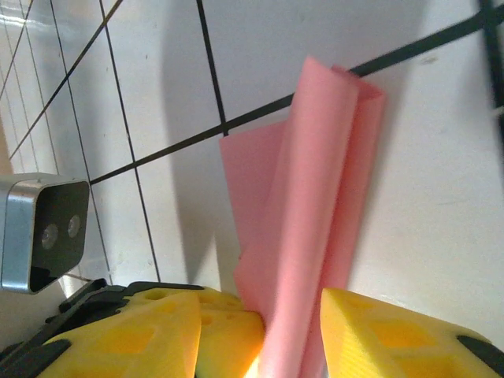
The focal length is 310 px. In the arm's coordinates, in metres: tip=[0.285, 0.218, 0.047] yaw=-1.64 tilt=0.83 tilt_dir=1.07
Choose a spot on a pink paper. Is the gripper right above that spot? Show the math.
Pink paper: pixel (279, 157)
Going straight down, the gripper lands at: (317, 275)
Offset right in the picture ~ -0.019 m
Offset up in the picture ~ 0.044 m
Picture right, in the arm's axes = (cos(yaw), sin(yaw)) = (cos(-1.64), sin(-1.64)) = (-0.069, -0.998)
Picture up, in the arm's axes = (-sin(yaw), cos(yaw)) = (0.998, -0.069)
Move = offset right * picture right + offset up * picture up = -0.019 * (-0.069, -0.998) + 0.044 * (0.998, -0.069) = (0.045, 0.016) m
Target = tip + move = (0.285, 0.218) + (0.045, 0.016) = (0.330, 0.234) m
Distance to move = sqrt(0.045**2 + 0.016**2) = 0.048 m
Lined up (within 0.02 m)? 0.048 >= 0.02, so no
